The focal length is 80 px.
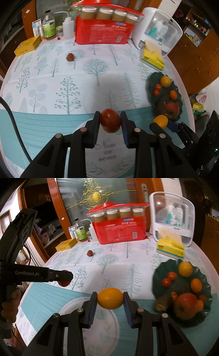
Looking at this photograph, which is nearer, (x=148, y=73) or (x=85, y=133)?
(x=85, y=133)

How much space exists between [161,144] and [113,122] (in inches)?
2.59

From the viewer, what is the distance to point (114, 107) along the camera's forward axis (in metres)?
0.26

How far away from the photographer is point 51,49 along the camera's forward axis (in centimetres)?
30.5

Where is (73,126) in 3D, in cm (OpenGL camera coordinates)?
(-9.6, -9.2, -20.5)

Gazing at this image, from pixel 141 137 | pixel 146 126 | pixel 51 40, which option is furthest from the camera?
pixel 51 40

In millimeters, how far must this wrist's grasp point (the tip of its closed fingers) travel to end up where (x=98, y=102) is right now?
126

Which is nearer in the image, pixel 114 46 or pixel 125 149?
pixel 125 149

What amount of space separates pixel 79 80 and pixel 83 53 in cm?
14.3

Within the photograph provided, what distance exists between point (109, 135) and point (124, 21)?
449 mm

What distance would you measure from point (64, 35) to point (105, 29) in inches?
9.26

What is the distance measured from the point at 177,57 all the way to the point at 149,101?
6.295ft

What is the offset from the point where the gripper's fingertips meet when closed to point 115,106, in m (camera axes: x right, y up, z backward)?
(0.022, -0.008, -0.127)

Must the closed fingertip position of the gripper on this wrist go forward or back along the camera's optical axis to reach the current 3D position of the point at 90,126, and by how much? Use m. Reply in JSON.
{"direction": "back", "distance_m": 0.048}

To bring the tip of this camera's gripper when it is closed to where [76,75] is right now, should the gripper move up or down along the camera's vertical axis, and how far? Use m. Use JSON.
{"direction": "up", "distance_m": 0.093}

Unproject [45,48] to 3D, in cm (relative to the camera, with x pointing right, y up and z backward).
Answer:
(-33.1, 22.8, -30.0)

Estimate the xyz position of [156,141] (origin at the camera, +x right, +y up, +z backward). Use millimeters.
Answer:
(45, -45, -61)

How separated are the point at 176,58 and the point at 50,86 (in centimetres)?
220.1

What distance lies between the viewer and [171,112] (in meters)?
0.23

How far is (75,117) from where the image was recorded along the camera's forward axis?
0.22 meters

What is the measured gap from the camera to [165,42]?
353 mm

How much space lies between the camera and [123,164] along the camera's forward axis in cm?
18.1

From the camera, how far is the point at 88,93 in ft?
0.84

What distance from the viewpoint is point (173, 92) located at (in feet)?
0.98

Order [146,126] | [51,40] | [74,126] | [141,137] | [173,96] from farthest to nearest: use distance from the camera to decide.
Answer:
[51,40] → [173,96] → [146,126] → [74,126] → [141,137]

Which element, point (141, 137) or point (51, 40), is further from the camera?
point (51, 40)

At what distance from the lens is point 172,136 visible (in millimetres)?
250
